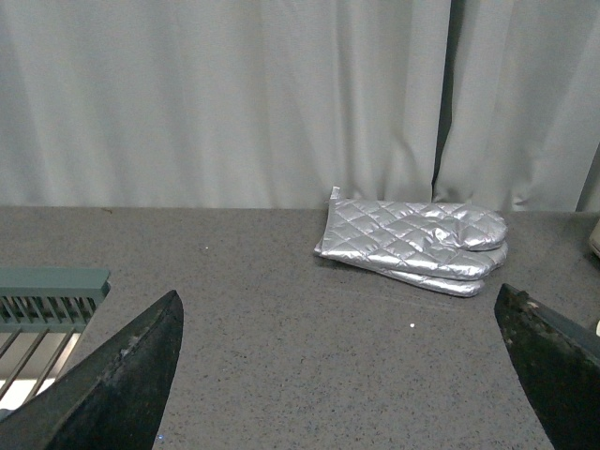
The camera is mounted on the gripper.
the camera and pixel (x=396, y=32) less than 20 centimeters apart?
no
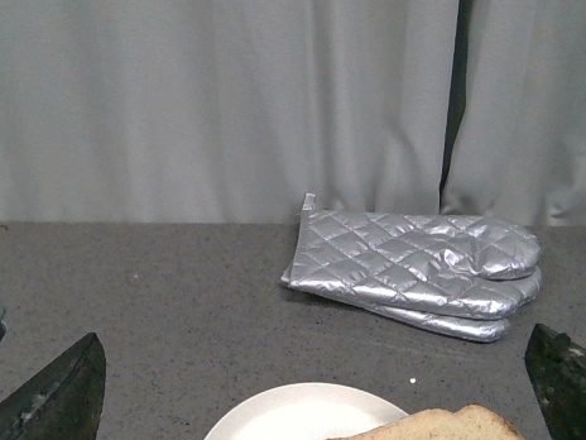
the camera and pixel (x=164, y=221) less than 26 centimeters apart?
no
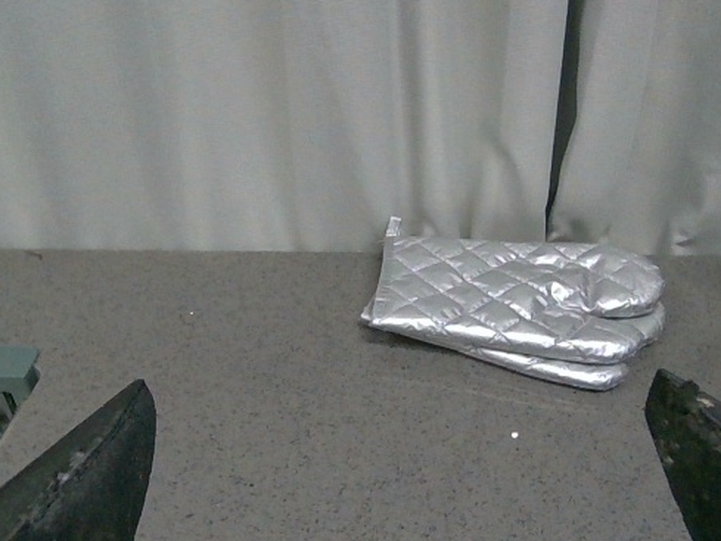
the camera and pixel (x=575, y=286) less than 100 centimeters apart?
yes
